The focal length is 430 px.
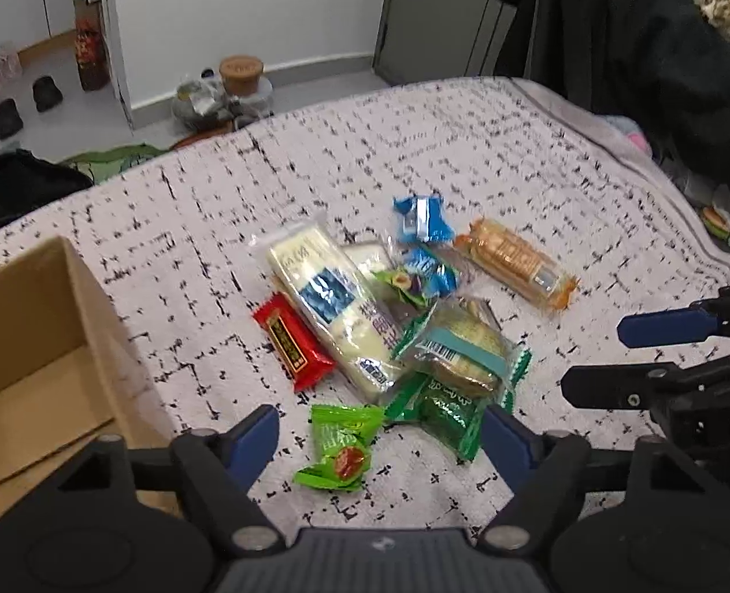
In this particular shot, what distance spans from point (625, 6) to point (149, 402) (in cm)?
70.4

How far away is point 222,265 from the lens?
33.0 centimetres

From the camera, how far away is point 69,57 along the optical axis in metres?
1.462

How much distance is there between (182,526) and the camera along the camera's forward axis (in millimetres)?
58

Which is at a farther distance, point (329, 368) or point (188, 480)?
point (329, 368)

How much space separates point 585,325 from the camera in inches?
13.02

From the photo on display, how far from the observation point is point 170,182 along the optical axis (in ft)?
1.230

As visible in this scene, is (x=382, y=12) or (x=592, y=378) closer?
(x=592, y=378)

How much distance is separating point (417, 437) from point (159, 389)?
0.177 metres

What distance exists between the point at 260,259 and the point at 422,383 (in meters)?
0.163

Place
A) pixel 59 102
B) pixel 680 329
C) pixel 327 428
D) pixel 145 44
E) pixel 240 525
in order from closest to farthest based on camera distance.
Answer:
pixel 240 525 < pixel 680 329 < pixel 327 428 < pixel 145 44 < pixel 59 102

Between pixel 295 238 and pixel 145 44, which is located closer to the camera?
pixel 295 238

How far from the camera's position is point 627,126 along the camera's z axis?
18.12 inches

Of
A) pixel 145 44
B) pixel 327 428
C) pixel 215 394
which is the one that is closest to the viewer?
pixel 327 428

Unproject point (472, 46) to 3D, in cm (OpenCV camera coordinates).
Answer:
(31.9, -76.4, 112.2)

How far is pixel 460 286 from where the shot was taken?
1.058 feet

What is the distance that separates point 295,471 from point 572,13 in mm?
612

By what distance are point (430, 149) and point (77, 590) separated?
1.496 feet

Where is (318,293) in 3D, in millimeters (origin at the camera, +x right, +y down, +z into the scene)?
(-30, -2, 271)

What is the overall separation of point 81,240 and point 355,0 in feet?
4.523

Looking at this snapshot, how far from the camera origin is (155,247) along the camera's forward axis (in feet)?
1.109

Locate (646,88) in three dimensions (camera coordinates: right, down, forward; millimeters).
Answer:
(372, -284, 435)

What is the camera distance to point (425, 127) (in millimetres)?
449
